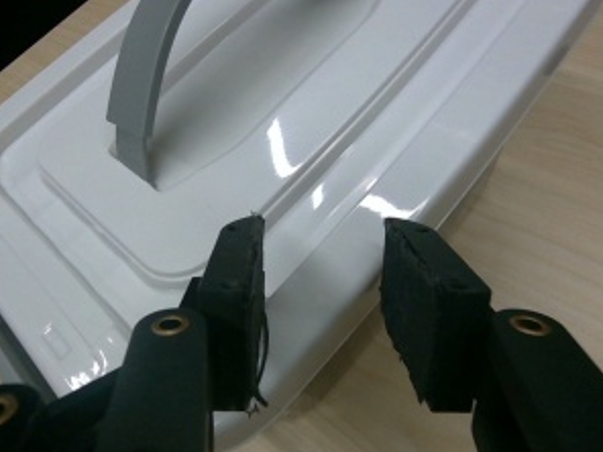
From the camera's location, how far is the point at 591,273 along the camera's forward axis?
232 mm

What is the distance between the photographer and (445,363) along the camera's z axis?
0.244ft

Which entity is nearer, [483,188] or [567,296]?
[567,296]

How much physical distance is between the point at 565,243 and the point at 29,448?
10.20 inches

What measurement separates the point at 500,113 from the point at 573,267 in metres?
0.14

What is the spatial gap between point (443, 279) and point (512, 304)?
0.595 feet

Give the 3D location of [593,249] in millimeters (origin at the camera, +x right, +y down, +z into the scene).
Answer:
(154, 12, 238)

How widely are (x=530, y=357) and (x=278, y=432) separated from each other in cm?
18.5

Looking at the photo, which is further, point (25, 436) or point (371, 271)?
point (371, 271)

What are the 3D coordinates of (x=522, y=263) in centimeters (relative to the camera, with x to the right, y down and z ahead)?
(11.8, 2.0, 24.1)

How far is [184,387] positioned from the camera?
2.18 inches

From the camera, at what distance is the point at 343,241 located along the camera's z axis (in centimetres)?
11.5

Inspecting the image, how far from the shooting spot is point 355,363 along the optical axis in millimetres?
231

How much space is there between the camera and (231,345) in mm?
73

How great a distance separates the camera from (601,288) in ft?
0.74

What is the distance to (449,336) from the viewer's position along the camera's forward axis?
7.3cm

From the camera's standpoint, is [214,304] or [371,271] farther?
[371,271]

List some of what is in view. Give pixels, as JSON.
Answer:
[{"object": "white lidded box", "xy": [284, 133]}]
